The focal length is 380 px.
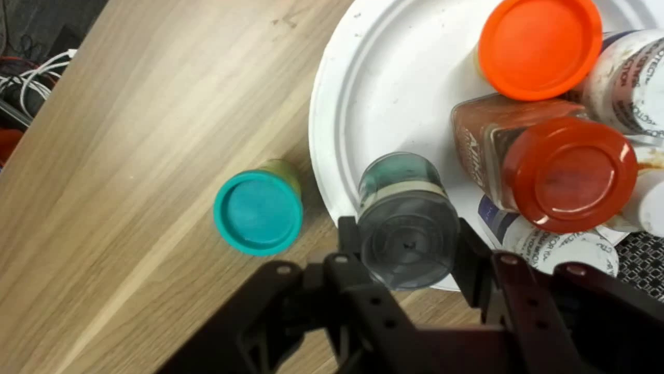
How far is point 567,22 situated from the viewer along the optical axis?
17.0 centimetres

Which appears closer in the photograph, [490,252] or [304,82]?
[490,252]

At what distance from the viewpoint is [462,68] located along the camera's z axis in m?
0.229

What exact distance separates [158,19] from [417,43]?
0.525ft

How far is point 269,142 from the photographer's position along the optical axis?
25.6 centimetres

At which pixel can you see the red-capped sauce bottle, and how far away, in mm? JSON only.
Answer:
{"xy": [570, 174], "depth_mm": 139}

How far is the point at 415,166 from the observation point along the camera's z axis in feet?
0.589

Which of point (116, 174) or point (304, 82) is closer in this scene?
point (304, 82)

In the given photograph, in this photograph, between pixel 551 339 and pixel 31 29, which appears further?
pixel 31 29

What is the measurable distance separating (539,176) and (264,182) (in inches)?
5.28

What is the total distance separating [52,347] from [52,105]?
0.702 ft

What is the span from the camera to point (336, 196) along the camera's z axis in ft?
0.797

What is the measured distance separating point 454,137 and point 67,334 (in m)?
0.353

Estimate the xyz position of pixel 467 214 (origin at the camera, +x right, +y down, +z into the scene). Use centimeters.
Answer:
(8.9, 1.7, 25.4)

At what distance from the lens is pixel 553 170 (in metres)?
0.139

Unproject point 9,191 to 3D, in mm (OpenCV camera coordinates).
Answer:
(-243, 2, 285)

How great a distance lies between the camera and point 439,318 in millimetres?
291

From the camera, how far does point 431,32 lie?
0.223 m

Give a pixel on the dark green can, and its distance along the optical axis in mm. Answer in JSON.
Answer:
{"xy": [401, 174], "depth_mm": 171}
